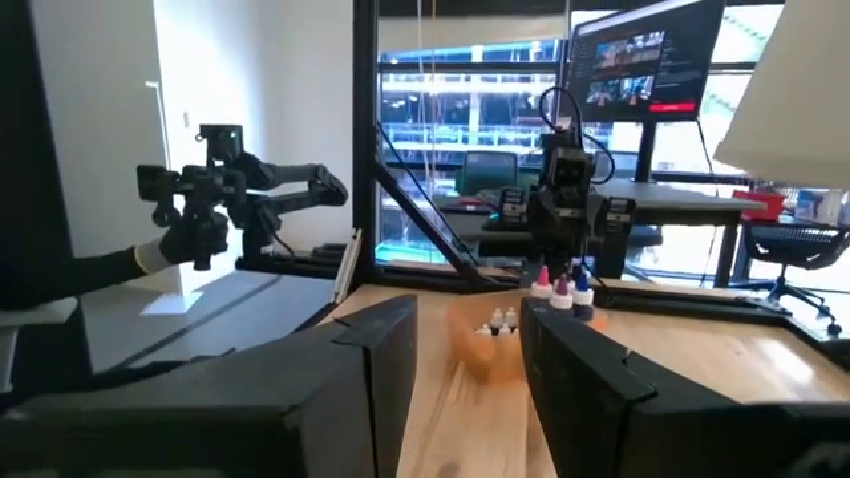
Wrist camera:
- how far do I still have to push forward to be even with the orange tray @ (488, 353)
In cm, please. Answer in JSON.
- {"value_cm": 32.8}
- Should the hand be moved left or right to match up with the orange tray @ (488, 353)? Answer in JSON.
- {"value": "right"}
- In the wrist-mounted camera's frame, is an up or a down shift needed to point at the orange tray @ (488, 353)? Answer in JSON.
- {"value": "down"}
